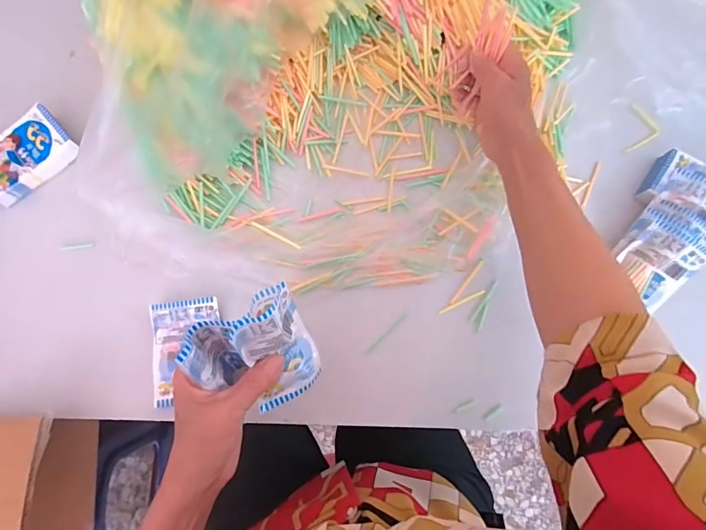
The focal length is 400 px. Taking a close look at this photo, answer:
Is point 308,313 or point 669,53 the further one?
point 669,53

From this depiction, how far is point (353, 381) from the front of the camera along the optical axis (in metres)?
0.424

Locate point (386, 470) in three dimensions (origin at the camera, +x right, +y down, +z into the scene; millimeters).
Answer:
(39, 245, 479)

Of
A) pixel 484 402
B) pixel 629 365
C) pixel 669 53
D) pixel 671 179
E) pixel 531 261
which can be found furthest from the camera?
pixel 669 53

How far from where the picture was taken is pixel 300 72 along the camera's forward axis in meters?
0.477

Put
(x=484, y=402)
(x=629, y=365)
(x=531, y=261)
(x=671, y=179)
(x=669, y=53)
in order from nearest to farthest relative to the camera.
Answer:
(x=629, y=365)
(x=531, y=261)
(x=484, y=402)
(x=671, y=179)
(x=669, y=53)

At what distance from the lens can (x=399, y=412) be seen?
41.8cm

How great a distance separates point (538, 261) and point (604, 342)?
95 mm

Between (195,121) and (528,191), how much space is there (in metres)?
0.360

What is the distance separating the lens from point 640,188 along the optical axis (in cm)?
49.0

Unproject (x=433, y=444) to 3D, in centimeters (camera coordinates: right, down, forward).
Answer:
(10.9, 24.8, 55.9)

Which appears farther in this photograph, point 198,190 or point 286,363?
point 198,190

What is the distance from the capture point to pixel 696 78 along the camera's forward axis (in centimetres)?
51.3

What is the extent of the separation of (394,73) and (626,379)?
0.409m

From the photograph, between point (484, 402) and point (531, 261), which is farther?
point (484, 402)

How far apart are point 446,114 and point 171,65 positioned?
315 millimetres

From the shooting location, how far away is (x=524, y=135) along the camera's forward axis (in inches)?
15.11

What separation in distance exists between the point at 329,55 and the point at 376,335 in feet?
1.116

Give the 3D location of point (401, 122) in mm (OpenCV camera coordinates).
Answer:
(57, -173, 488)

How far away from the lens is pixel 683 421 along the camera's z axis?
24.1 cm

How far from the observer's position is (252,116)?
1.451 ft

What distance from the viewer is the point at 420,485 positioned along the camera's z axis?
1.508ft

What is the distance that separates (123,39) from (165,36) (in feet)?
0.137
